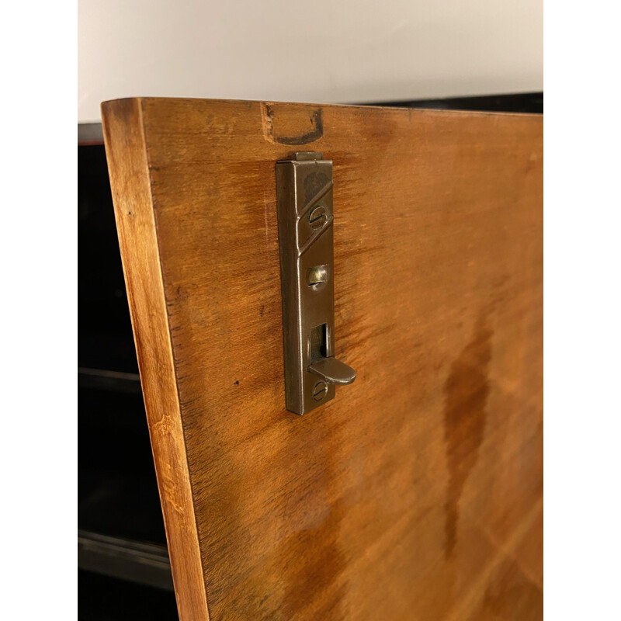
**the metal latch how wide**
0.6 inches

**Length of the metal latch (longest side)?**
2.9 inches

